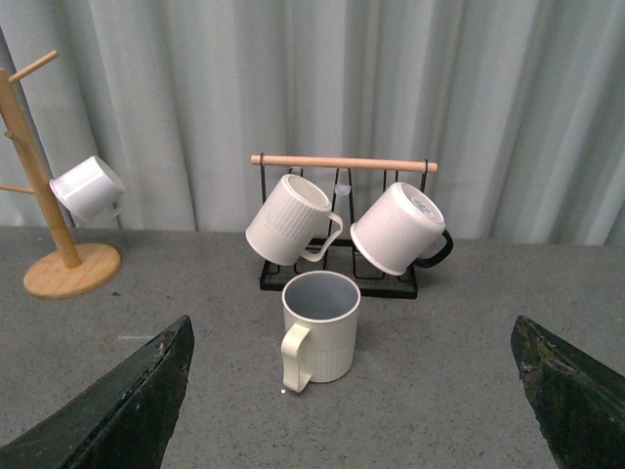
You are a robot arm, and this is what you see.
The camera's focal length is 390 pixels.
Pick the farther one: the spot at (227, 370) or the spot at (321, 21).
The spot at (321, 21).
Is the spot at (530, 84) more in the foreground than the spot at (578, 396)?
No.
How far into the scene is the spot at (42, 352), counting from the camera?
0.461 meters.
What's the distance to the spot at (590, 450) from the camera position?
0.074 meters.
The spot at (578, 396) and the spot at (530, 84): distance?
0.637 meters.
What distance is the spot at (419, 96) from the camera at?
0.577 meters.
how far is the spot at (42, 352) from the spot at (590, 450) in real life
0.548 meters.
